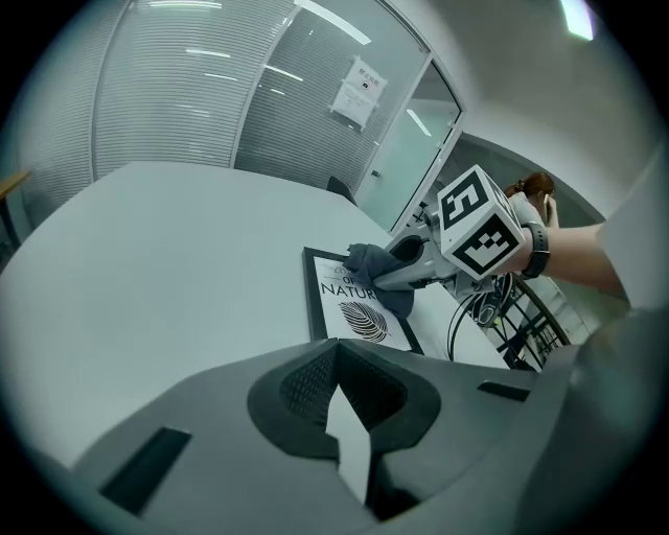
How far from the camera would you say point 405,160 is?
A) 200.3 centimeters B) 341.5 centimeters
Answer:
A
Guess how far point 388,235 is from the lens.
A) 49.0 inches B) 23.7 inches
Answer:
B
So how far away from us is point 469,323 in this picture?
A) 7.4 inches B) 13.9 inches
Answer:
B
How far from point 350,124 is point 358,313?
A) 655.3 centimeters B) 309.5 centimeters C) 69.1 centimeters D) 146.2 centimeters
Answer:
D
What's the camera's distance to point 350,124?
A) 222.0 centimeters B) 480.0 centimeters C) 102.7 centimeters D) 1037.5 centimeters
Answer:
C
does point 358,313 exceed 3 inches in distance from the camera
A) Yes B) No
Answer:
A
